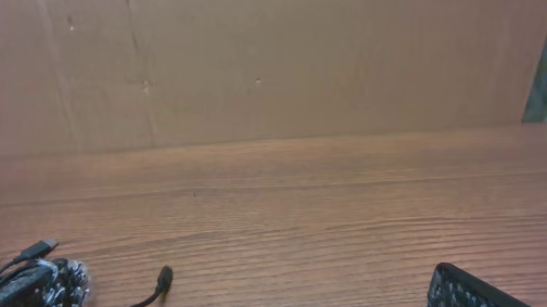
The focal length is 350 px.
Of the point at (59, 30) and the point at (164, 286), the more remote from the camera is the point at (59, 30).
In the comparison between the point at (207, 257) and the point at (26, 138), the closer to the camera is the point at (207, 257).
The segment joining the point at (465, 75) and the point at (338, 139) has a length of 239 millimeters.
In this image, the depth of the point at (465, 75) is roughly 608 millimeters.
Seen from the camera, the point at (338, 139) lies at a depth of 624 millimeters.
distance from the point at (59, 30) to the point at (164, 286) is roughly 460 millimeters
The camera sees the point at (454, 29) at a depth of 575 millimeters.
